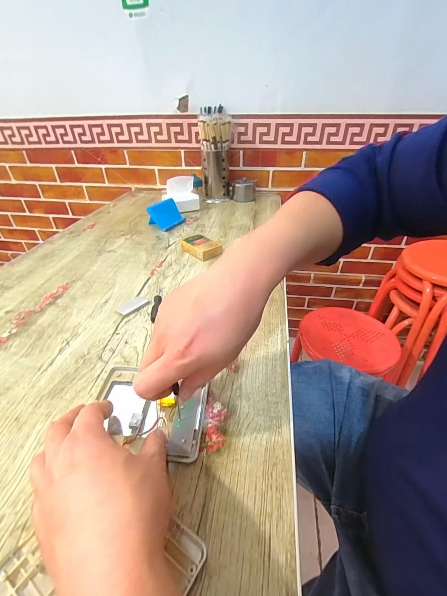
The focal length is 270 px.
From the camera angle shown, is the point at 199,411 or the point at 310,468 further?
the point at 310,468

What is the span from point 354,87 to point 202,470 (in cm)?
109.1

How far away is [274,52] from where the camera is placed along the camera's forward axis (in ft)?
2.627

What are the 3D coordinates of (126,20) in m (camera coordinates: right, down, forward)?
(-0.281, -0.803, 0.788)

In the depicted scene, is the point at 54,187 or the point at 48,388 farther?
the point at 54,187

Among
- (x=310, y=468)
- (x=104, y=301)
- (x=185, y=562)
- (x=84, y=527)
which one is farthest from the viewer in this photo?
(x=104, y=301)

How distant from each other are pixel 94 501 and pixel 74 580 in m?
0.033

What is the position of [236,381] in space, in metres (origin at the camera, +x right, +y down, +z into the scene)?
(0.016, 0.102, 0.335)

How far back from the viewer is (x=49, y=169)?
43.04 inches

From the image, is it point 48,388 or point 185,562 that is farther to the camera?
point 48,388

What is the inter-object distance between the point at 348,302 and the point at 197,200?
87.3 cm

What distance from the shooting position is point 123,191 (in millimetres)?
1114

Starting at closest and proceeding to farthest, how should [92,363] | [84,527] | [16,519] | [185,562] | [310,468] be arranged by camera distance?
[84,527]
[185,562]
[16,519]
[92,363]
[310,468]

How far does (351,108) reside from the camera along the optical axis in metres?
0.954

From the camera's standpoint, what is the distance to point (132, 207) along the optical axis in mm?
914

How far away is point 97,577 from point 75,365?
0.268 m

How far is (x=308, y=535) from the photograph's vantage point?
793mm

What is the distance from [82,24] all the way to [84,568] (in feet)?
4.118

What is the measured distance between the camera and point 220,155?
2.898ft

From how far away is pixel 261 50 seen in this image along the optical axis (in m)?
0.799

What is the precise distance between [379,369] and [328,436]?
16.22 inches

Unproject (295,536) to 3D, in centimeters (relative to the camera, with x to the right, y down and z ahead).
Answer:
(5.7, 18.9, 21.6)

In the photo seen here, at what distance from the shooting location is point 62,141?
1013 mm
